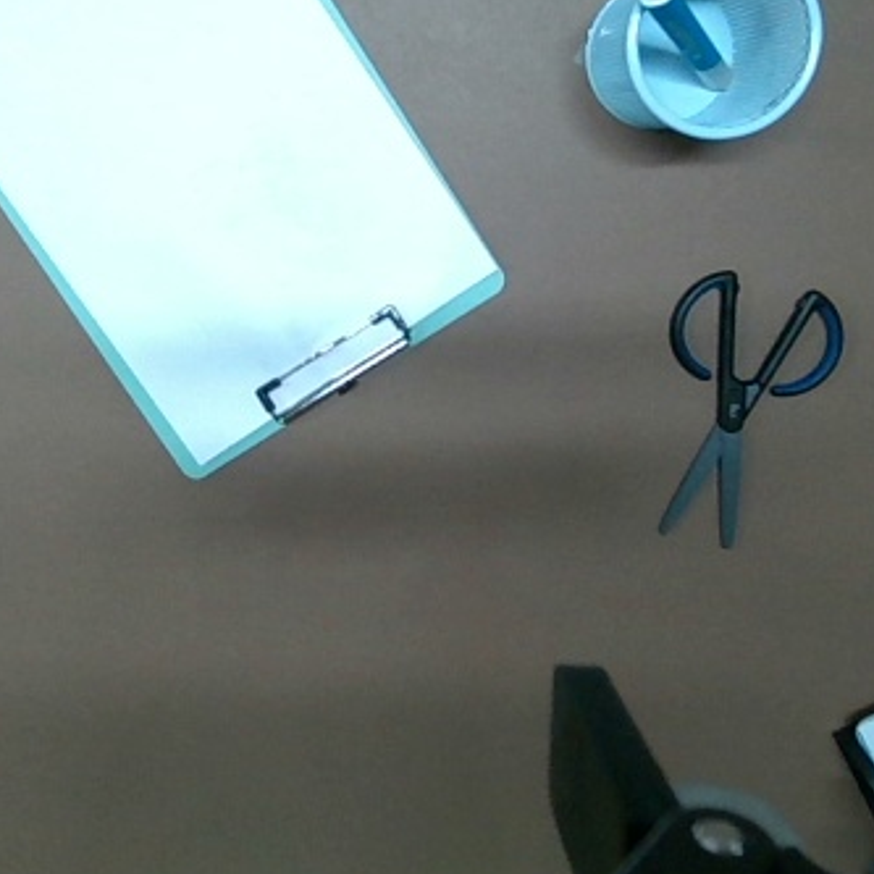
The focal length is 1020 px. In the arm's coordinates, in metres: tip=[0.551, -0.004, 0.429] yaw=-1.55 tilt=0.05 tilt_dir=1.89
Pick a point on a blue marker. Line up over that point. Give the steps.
Blue marker: pixel (681, 35)
Where the gripper would land: (336, 326)
Error right in the picture ≈ 0.170 m
Error up in the picture ≈ 0.150 m
Picture right, in the arm's axes = (cos(yaw), sin(yaw)) = (cos(-1.55), sin(-1.55)) = (0.021, -1.000)
Picture up, in the arm's axes = (-sin(yaw), cos(yaw)) = (1.000, 0.021)
Move = error right * picture right + error up * picture up = 0.170 * (0.021, -1.000) + 0.150 * (1.000, 0.021) = (0.154, -0.167) m
Target = tip + move = (0.551, -0.004) + (0.154, -0.167) = (0.705, -0.171) m
Length of the move = sqrt(0.154^2 + (-0.167)^2) = 0.227 m
Lined up before moving (within 0.02 m)? 0.227 >= 0.02, so no
